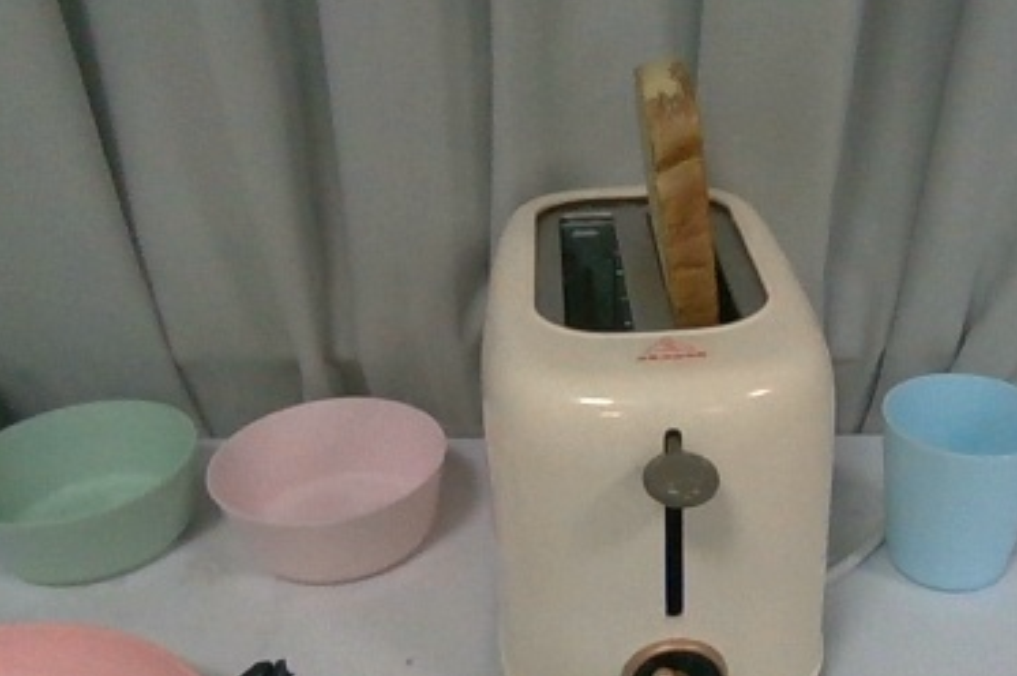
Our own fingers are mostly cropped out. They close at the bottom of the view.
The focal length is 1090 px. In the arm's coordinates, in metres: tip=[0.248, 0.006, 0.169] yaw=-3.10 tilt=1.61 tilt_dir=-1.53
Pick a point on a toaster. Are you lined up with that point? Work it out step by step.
Toaster: pixel (666, 467)
Spot straight below the gripper: below the image
Offset right in the image: about 0.007 m
Offset up in the image: about 0.221 m
Image right, in the arm's axes = (cos(yaw), sin(yaw)) = (cos(-3.10), sin(-3.10)) = (-0.999, -0.042)
Image up, in the arm's axes = (-sin(yaw), cos(yaw)) = (0.042, -0.999)
Move = offset right * image right + offset up * image up = 0.007 * (-0.999, -0.042) + 0.221 * (0.042, -0.999) = (0.002, -0.221) m
New position = tip + move = (0.248, 0.006) + (0.002, -0.221) = (0.250, -0.215) m
Distance to move = sqrt(0.002^2 + (-0.221)^2) = 0.221 m
Lined up (within 0.02 m)? 0.221 >= 0.02, so no
